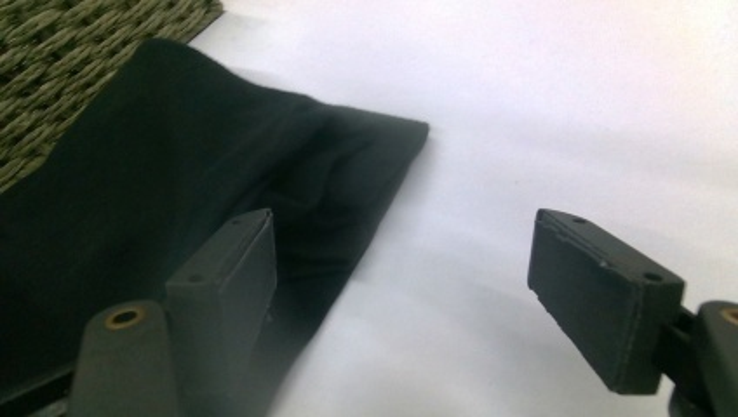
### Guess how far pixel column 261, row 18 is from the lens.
Roughly 27.9 centimetres from the viewpoint.

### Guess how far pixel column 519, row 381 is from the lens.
Roughly 11.7 centimetres from the viewpoint.

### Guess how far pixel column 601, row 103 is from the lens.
Roughly 16.7 centimetres from the viewpoint.

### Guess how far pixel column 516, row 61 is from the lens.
Roughly 19.3 centimetres from the viewpoint.

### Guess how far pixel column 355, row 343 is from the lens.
Roughly 13.5 centimetres from the viewpoint.

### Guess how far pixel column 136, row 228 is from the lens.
Roughly 17.9 centimetres from the viewpoint.

